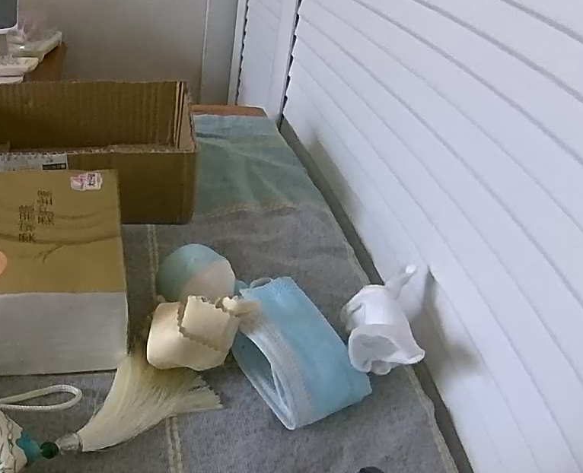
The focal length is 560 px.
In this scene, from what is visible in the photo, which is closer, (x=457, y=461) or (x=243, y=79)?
(x=457, y=461)

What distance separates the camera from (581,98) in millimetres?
227

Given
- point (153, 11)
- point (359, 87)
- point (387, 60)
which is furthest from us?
point (153, 11)

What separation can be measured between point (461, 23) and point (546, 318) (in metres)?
0.176

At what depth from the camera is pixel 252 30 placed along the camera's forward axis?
0.955 metres

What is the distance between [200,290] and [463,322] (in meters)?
0.155

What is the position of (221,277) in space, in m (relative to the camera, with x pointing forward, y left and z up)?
(0.323, 0.040, -0.024)

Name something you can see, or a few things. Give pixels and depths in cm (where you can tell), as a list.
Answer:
- white cloth [380, 321]: 30.7 cm
- tassel [144, 405]: 27.1 cm
- carton [53, 150]
- tissue pack [41, 271]: 26.6 cm

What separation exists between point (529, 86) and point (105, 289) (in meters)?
0.238

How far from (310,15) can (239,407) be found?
430mm

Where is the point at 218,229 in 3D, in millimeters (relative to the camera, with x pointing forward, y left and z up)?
(419, 54, 5)

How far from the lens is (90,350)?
28.3 centimetres

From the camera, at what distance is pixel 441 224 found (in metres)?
0.349

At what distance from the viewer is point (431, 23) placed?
34.6 centimetres

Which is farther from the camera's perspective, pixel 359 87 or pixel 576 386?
pixel 359 87

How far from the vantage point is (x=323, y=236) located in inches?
16.77

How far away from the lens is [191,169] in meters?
0.395

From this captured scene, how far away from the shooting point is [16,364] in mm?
273
